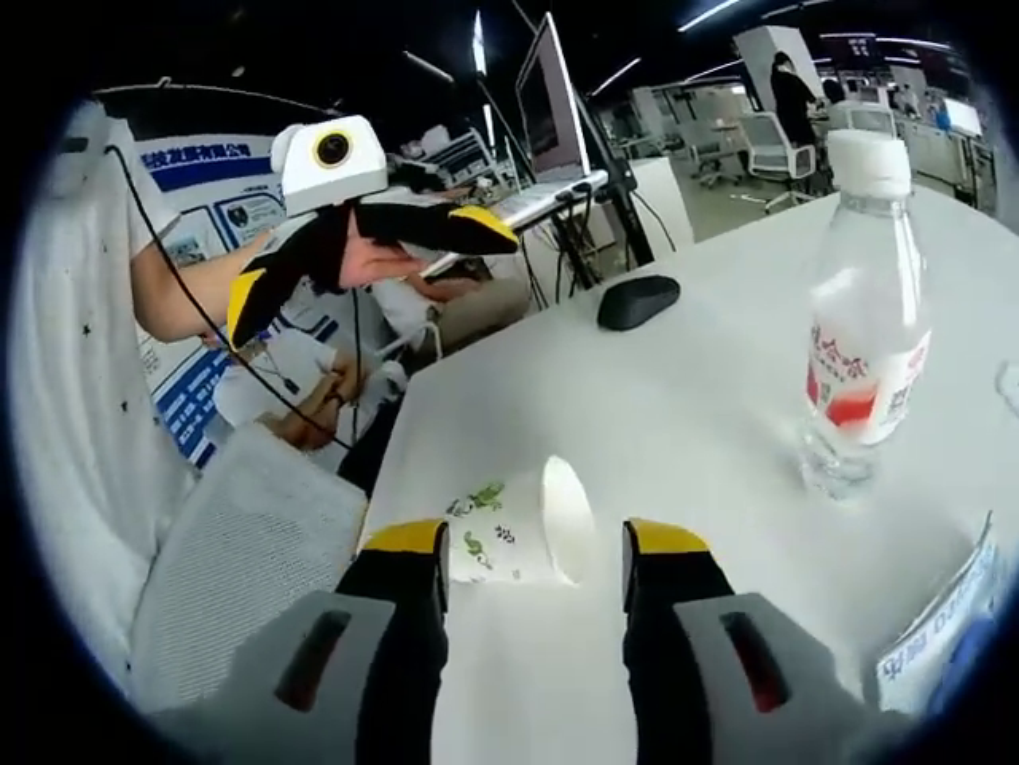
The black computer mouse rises 29 mm from the tabletop.
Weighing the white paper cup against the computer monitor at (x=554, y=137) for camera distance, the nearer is the white paper cup.
